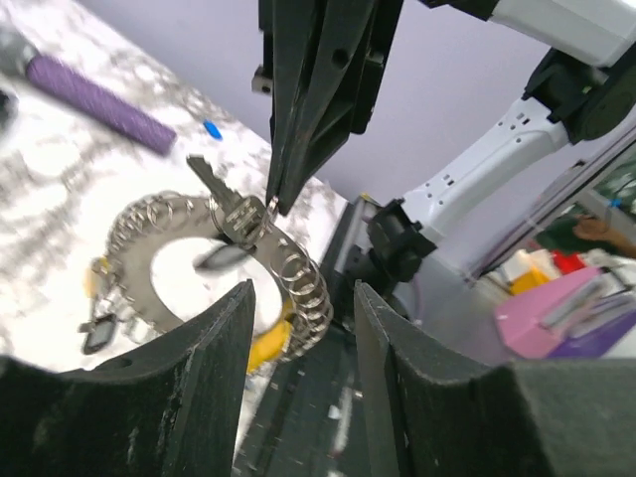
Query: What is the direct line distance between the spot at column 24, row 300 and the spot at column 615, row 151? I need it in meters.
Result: Approximately 0.853 meters
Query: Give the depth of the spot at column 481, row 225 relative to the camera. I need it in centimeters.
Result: Approximately 80.4 centimeters
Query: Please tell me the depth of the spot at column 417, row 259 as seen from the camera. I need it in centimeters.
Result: Approximately 50.0 centimeters
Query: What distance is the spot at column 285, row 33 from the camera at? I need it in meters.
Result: Approximately 0.185 meters
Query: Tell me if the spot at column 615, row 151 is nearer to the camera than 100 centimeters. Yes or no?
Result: Yes
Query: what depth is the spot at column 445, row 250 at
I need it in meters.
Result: Approximately 0.848 meters
